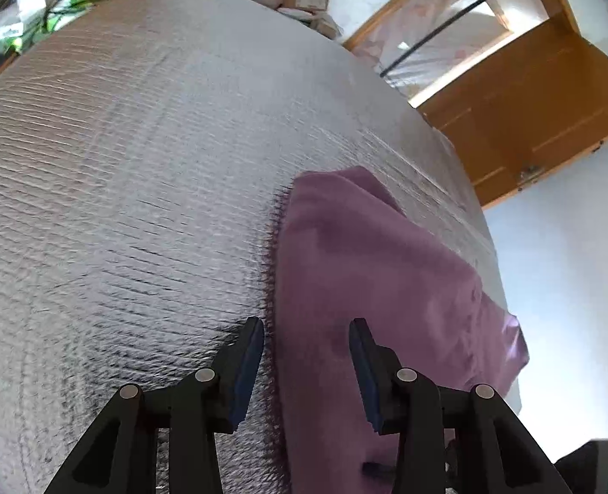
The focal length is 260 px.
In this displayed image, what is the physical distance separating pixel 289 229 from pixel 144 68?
0.170 meters

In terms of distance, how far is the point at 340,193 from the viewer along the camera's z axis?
0.164m

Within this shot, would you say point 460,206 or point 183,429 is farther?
point 460,206

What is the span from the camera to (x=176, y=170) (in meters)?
0.129

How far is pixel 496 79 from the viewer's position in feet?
3.576

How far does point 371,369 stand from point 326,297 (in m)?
0.059

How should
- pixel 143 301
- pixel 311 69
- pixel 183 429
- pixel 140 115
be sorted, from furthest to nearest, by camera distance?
pixel 311 69 > pixel 140 115 > pixel 143 301 > pixel 183 429

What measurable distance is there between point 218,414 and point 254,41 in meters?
0.345

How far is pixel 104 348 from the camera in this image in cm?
7.8

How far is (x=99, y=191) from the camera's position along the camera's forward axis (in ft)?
0.324

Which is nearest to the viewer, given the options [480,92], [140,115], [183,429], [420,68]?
[183,429]

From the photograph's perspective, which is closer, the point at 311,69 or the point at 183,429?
the point at 183,429

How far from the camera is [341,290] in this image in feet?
0.469

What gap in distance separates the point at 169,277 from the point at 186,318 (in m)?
0.020

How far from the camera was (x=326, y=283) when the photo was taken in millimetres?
140

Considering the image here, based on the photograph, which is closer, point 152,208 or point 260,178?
point 152,208

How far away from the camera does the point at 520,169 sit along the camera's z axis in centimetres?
93.1

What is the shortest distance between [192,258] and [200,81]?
0.146 meters

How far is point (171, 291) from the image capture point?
0.106m

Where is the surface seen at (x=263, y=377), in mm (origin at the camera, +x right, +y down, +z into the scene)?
(-20, 62, 114)

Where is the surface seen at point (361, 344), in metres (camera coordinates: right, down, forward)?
(0.022, 0.037, 0.096)

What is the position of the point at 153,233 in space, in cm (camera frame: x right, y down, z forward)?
(-7.1, -0.7, 11.0)

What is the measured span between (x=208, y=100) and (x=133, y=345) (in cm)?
16.7
